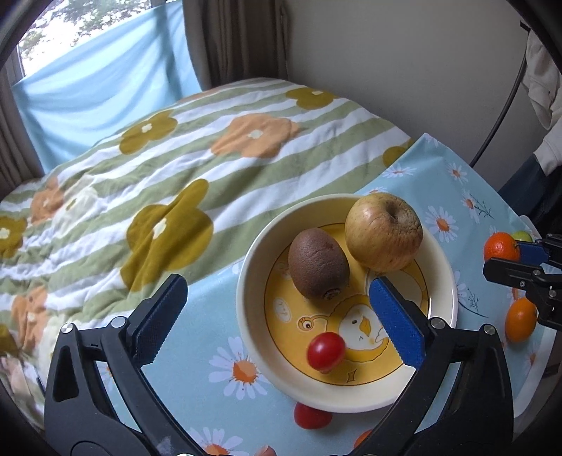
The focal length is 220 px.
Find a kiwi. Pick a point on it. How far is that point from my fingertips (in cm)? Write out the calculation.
Where the fingertips would meet: pixel (278, 270), depth: about 13.1 cm
Kiwi: pixel (319, 265), depth: about 16.2 cm
Forward = object depth - fingertip depth = 16.2 - 13.1 = 3.1 cm
Right of the fingertips: about 3.1 cm
Down from the fingertips: about 0.5 cm
Straight-line distance = sqrt(forward^2 + right^2 + down^2) = sqrt(3.1^2 + 3.1^2 + 0.5^2) = 4.4 cm
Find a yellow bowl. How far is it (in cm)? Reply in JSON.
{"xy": [278, 322], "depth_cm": 16.8}
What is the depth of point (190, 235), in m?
0.429
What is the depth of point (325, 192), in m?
0.519
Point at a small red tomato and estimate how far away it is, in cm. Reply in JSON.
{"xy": [326, 349], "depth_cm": 12.5}
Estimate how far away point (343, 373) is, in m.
0.137
